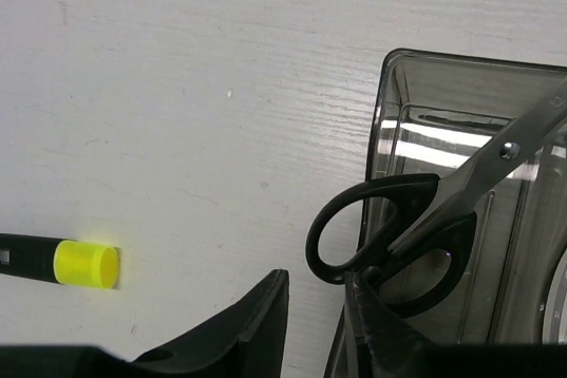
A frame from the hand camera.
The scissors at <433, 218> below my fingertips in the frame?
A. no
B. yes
A
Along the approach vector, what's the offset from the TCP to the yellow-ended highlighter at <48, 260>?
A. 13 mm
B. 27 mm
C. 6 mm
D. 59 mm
D
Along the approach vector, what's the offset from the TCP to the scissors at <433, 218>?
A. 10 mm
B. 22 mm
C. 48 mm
B
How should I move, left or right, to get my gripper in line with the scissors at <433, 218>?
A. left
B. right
B
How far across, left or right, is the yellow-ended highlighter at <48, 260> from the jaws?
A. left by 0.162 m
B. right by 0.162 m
A
